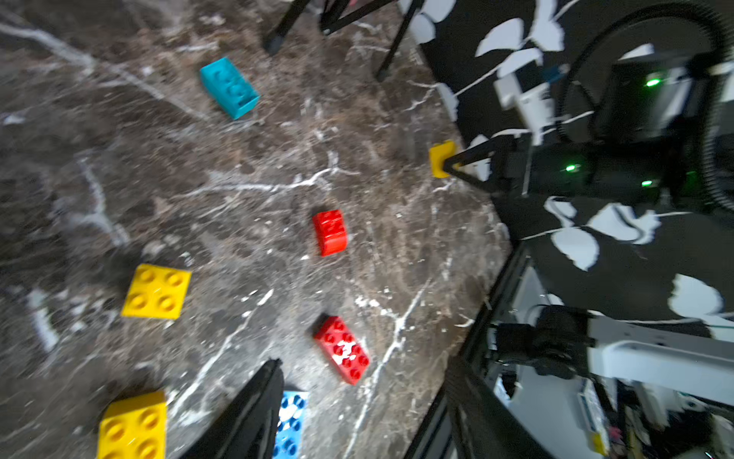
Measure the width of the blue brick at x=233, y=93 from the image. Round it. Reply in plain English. 0.04 m, roughly.
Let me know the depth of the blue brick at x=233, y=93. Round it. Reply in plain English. I'd say 0.27 m.
